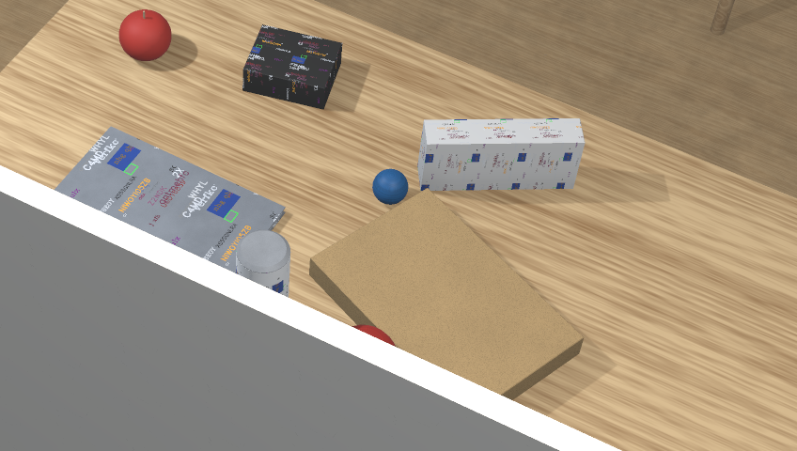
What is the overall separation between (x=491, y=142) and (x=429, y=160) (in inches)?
2.76

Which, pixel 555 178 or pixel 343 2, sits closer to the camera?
pixel 555 178

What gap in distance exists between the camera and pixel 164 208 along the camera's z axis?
1750mm

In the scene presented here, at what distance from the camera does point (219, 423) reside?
1.245m

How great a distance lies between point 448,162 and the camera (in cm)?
177.2

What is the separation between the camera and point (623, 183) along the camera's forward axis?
1.839 m

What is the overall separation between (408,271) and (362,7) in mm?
1498

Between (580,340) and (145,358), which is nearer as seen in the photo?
(145,358)

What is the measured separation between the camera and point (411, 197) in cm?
176.0

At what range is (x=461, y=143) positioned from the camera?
1750 millimetres

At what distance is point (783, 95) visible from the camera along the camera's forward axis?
10.043 feet

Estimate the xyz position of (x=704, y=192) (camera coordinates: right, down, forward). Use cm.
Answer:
(35.0, -3.8, 184.1)

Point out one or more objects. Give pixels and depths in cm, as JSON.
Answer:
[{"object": "ball", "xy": [390, 186], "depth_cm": 176.2}]

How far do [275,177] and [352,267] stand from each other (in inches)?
6.78

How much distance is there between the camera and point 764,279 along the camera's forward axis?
1.768m

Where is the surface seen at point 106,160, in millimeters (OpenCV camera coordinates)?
(-324, -72, 1786)

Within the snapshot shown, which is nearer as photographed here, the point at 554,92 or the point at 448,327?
the point at 448,327

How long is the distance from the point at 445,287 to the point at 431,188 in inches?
6.25
